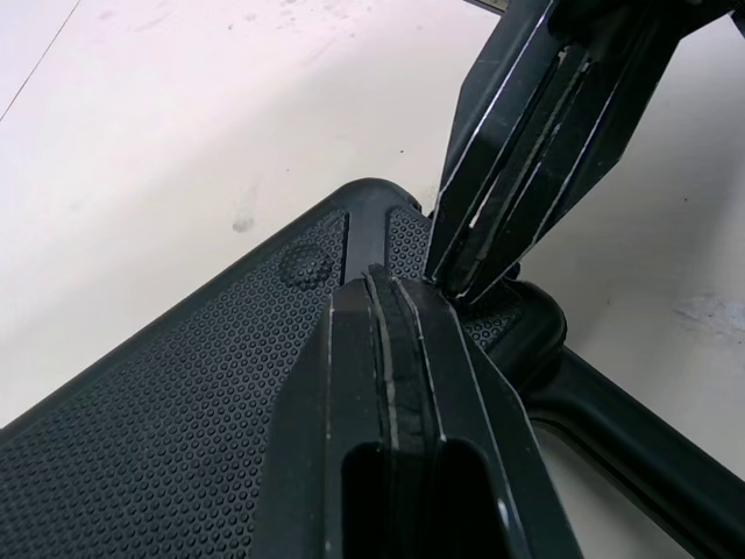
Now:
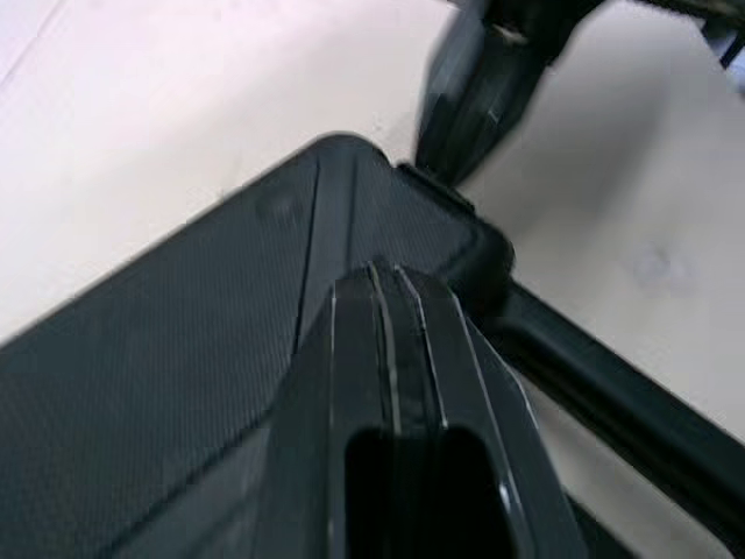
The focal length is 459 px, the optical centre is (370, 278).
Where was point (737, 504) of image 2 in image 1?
out of view
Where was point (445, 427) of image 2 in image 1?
on the gripper
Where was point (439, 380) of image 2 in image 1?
on the gripper
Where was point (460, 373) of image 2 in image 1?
on the gripper
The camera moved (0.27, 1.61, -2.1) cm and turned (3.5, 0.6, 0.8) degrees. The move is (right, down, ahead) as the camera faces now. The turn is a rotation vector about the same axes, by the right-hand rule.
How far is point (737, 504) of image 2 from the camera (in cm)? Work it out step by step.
Same point in image 1: out of view, so can't triangulate
Depth ≈ 8.7 cm
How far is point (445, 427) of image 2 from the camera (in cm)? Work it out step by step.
Same point in image 1: it moves with the camera, so can't triangulate
Depth ≈ 5.5 cm
